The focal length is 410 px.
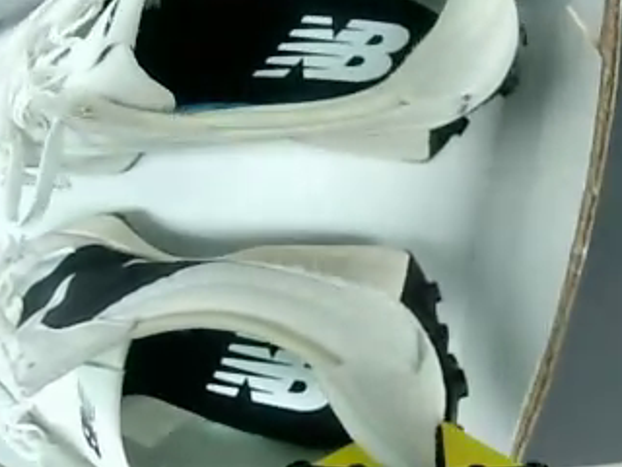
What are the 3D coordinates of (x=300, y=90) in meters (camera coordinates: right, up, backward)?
(-0.006, 0.057, -0.159)

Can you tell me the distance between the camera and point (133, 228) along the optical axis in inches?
8.82

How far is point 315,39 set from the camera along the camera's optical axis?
0.156 m

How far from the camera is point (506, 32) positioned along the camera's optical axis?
8.6 cm

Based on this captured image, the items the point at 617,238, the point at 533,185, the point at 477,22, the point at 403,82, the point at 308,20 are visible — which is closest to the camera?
the point at 477,22

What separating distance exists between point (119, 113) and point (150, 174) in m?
0.122

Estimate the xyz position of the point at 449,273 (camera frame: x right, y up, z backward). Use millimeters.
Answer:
(71, -20, -201)

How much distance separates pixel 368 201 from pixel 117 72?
0.137 metres

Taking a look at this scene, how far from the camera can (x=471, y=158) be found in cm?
18.7

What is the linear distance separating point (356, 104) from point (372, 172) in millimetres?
90

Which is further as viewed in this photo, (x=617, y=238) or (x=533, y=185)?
(x=617, y=238)

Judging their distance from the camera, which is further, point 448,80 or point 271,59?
point 271,59

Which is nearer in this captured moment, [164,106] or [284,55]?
[164,106]

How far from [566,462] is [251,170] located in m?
0.293

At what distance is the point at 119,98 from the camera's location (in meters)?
0.102

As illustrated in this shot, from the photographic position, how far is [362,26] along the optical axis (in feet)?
0.499

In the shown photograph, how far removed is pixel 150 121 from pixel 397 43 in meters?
0.099

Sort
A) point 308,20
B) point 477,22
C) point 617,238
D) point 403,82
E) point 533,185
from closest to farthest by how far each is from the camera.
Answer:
1. point 477,22
2. point 403,82
3. point 533,185
4. point 308,20
5. point 617,238

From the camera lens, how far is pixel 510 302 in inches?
5.44

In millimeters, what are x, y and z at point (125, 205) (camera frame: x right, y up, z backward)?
(-113, 18, -229)

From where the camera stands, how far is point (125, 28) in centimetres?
8.8

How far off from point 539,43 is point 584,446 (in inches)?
10.69

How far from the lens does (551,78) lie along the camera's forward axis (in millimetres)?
114
